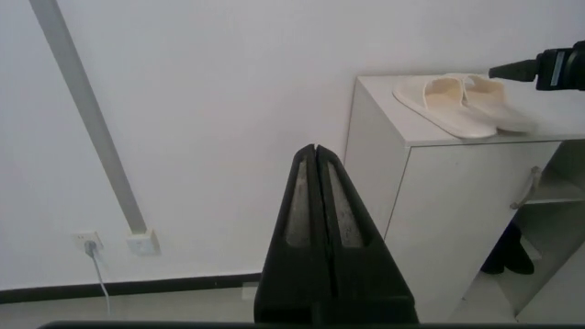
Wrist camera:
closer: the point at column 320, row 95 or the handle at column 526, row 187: handle at column 526, row 187
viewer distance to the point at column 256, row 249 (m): 0.804
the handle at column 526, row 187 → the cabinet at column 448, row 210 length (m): 0.126
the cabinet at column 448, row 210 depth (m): 0.461
